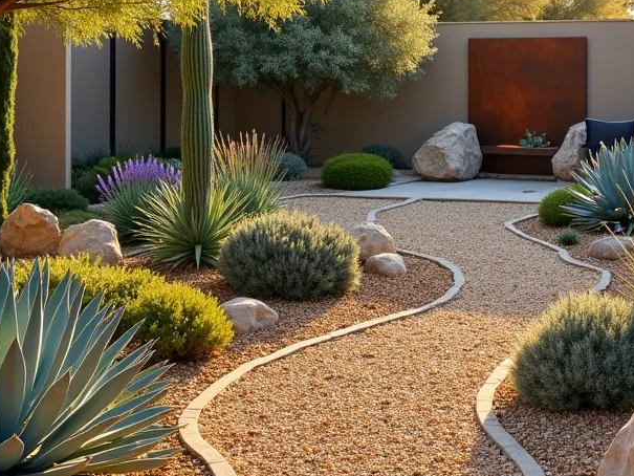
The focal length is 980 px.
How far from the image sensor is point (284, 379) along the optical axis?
17.0 feet

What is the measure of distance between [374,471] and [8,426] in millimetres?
1386

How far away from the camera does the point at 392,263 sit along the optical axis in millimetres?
8020

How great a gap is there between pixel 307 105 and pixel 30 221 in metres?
9.42

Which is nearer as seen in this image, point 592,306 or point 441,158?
point 592,306

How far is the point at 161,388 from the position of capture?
3967 millimetres

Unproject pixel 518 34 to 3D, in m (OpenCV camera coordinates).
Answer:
(3.51, -3.57, 16.83)

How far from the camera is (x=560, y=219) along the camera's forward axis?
10437 millimetres

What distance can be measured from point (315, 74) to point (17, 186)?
21.9ft

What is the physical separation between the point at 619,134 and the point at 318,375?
10.8 meters

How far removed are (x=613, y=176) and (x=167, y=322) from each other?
5993 millimetres

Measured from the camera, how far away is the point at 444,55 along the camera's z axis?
17504mm

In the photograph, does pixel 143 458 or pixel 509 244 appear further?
pixel 509 244

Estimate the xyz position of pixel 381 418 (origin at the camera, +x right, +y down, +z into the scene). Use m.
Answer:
(0.30, 0.83, 4.52)

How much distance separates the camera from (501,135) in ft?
56.0

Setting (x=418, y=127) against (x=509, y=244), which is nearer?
(x=509, y=244)

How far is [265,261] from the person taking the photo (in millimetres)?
6926

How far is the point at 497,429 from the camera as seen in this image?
4.24m

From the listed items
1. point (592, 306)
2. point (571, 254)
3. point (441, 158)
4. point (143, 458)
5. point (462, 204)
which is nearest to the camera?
point (143, 458)

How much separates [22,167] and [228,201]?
5.03 m

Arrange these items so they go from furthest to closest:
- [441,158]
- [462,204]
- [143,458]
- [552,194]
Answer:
[441,158] > [462,204] > [552,194] > [143,458]

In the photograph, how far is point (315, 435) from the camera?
4316mm

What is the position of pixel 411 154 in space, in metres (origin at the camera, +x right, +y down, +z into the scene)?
(1.75, -1.55, 18.04)
